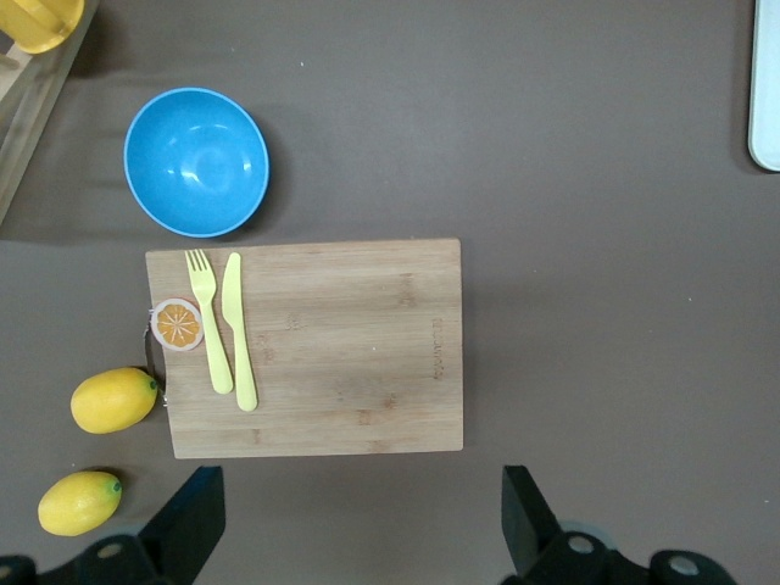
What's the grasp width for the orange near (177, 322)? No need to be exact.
54mm.
